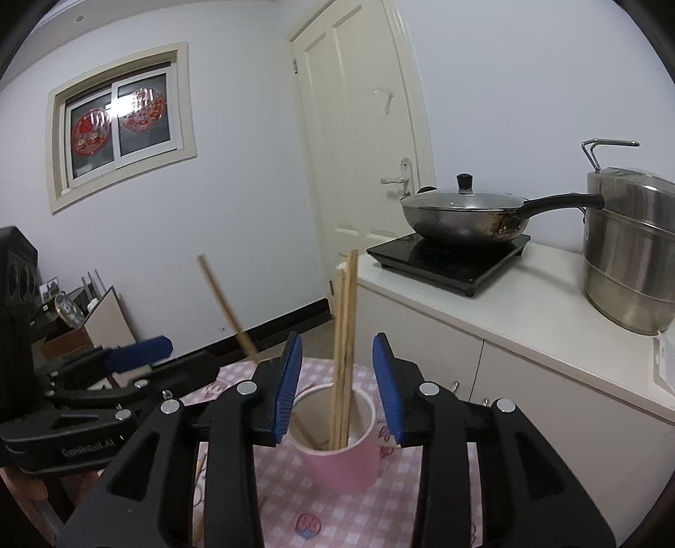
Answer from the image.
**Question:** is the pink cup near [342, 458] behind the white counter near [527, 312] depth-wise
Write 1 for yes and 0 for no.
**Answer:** 0

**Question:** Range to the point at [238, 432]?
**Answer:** About 5.8 centimetres

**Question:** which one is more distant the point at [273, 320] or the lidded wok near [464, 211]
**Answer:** The point at [273, 320]

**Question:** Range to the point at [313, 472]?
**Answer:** About 18.8 centimetres

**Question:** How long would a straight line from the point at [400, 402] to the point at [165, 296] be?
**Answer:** About 162.4 centimetres

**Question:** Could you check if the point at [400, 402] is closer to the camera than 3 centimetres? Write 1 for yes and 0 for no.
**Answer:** 0

